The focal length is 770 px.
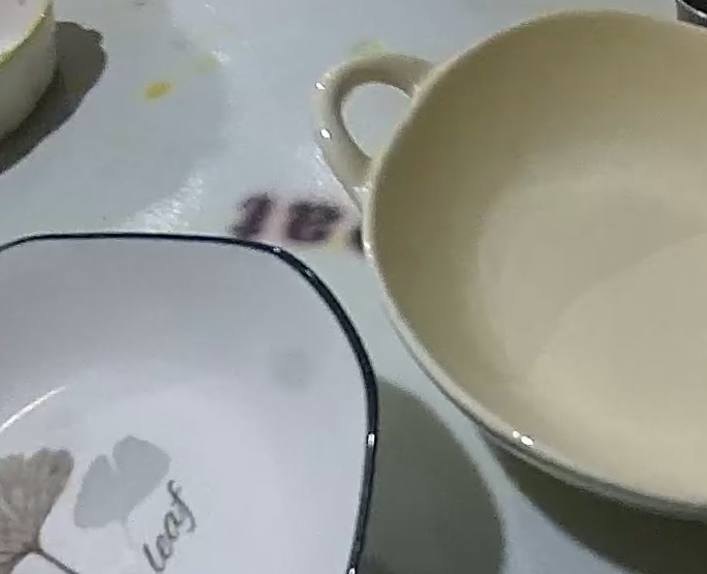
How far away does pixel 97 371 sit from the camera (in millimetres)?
199

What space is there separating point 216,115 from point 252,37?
0.206ft

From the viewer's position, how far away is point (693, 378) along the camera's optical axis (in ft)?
0.734

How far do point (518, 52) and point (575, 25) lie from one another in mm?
25

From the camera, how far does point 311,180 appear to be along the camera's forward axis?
0.999 feet

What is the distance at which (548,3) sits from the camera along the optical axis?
36.5 cm

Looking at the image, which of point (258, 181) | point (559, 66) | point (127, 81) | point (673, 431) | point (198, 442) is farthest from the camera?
point (127, 81)

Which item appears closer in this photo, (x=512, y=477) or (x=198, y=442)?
(x=198, y=442)

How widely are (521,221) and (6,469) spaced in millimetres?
182

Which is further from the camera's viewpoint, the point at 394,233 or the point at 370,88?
the point at 370,88

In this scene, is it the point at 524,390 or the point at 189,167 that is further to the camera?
the point at 189,167

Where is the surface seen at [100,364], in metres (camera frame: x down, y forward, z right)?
(0.019, 0.199, -0.067)

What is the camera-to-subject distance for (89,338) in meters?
0.200

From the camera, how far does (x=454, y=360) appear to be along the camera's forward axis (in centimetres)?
20.4

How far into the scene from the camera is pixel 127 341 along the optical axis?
0.196 metres

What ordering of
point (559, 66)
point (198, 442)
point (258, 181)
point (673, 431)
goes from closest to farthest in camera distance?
point (198, 442)
point (673, 431)
point (559, 66)
point (258, 181)

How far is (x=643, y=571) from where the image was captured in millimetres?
191

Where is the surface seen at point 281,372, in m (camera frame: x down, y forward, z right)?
(0.019, 0.173, -0.016)

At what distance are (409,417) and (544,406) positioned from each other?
0.041m

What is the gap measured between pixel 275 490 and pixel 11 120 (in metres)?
0.275

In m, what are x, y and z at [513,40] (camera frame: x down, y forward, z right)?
(-0.088, 0.260, 0.056)

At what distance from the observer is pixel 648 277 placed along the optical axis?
25.1 centimetres

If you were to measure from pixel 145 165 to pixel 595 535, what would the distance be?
0.779 ft
